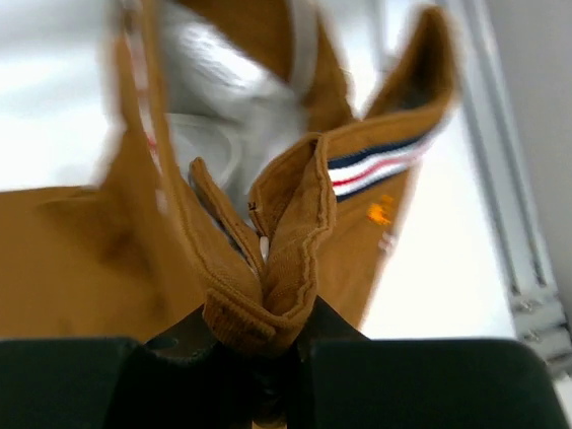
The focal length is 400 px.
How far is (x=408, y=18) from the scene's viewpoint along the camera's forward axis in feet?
1.206

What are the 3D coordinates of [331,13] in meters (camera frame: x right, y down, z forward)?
(0.040, -0.180, 0.358)

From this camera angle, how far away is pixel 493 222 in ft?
1.238

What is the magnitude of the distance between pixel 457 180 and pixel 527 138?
0.089 meters

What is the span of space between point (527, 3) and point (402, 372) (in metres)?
0.450

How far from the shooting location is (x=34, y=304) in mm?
291

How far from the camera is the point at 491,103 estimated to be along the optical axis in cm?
38.7

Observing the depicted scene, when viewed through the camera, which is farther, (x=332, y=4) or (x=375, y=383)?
(x=332, y=4)

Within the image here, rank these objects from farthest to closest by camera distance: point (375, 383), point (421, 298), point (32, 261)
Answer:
1. point (421, 298)
2. point (32, 261)
3. point (375, 383)

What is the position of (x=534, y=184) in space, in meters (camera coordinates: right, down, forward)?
(0.249, -0.030, 0.396)

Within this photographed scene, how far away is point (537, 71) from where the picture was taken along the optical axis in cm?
37.1

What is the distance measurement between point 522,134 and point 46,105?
0.433 metres

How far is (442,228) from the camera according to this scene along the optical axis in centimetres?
36.8

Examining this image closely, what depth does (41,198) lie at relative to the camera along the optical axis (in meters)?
0.309

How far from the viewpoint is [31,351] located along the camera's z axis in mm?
33

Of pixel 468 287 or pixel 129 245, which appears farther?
pixel 468 287

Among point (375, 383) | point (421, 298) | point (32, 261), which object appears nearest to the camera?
point (375, 383)

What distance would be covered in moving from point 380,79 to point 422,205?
0.121 meters

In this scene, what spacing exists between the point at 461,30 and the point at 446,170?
13.8 centimetres

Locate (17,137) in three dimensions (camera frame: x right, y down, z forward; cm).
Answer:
(-21.5, -6.2, 31.8)

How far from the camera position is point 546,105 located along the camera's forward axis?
0.369 metres

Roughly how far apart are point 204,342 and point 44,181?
1.015ft

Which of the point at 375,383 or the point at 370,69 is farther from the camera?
the point at 370,69
